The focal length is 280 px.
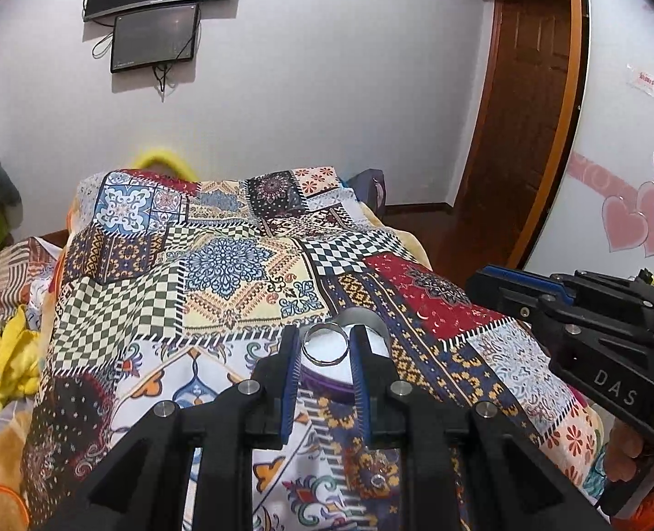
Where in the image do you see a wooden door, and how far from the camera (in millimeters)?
[523, 120], 1321 millimeters

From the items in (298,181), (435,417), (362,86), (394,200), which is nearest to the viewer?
(435,417)

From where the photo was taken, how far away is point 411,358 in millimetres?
276

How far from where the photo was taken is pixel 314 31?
1.051 m

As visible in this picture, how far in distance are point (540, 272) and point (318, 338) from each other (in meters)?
1.156

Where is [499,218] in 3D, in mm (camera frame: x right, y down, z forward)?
(1197, -323, 1671)

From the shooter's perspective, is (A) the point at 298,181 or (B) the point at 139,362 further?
(A) the point at 298,181

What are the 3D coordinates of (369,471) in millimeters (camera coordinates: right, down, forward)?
(35, 167, 182)

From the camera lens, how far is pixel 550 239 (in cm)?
90.0

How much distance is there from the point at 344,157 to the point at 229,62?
0.856 m

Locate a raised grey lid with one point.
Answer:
(365, 319)

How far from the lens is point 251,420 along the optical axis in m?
0.070

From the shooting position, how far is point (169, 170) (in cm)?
116.3

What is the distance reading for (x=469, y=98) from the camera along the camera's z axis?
5.375ft

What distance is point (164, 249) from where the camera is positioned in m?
0.444

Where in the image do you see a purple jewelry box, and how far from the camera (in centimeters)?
(326,383), 22.8 centimeters

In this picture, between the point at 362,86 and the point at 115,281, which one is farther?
the point at 362,86

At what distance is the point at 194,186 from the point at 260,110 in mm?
749

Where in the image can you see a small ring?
(377, 480)

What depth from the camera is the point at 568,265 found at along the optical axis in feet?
2.697

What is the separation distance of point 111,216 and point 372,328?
547 millimetres

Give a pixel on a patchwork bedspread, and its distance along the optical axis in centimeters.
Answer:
(234, 271), 35.6 centimeters
